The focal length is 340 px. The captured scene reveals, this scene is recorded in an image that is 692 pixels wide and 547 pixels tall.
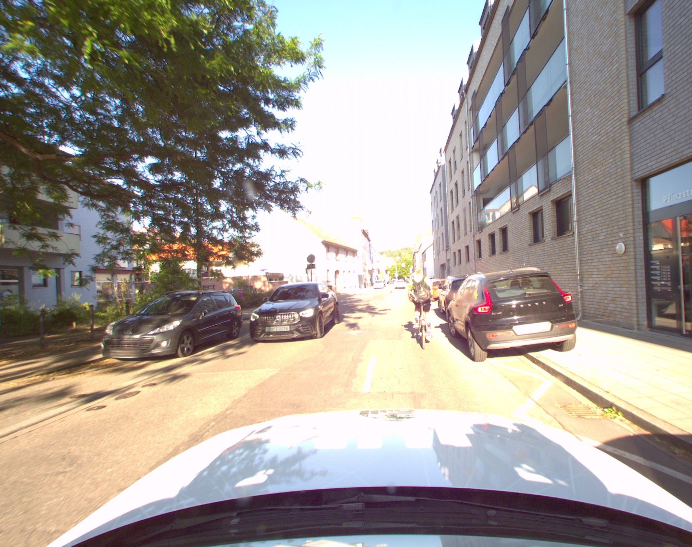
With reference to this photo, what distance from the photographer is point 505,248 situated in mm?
16510

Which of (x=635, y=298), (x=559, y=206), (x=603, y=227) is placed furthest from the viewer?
(x=559, y=206)

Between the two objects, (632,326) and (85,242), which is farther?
(85,242)

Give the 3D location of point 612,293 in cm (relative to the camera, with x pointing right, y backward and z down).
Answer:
(657, -762, 48)

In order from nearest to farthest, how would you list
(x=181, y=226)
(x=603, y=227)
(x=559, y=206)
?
(x=603, y=227)
(x=559, y=206)
(x=181, y=226)

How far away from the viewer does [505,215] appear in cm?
1550

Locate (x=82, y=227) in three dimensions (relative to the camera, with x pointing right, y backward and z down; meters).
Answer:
(-18.74, -26.81, -3.22)

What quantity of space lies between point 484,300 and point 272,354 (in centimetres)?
469

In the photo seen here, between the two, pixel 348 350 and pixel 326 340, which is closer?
pixel 348 350

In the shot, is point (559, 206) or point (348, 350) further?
point (559, 206)

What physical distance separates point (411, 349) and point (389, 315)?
6879mm

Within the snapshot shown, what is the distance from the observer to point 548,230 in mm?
10999

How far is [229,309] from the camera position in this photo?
10.6m

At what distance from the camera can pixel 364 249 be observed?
70.0 m

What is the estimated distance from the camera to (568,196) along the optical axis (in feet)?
32.6

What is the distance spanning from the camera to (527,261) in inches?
513

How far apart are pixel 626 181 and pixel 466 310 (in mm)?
4830

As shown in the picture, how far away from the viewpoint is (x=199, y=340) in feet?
29.5

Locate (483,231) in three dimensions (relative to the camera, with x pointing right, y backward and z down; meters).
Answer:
(8.40, -19.68, -2.47)

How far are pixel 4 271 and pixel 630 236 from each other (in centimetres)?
3055

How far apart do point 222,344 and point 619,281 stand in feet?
34.1

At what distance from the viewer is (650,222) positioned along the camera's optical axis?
6.78 metres

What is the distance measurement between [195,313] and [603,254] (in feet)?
34.3
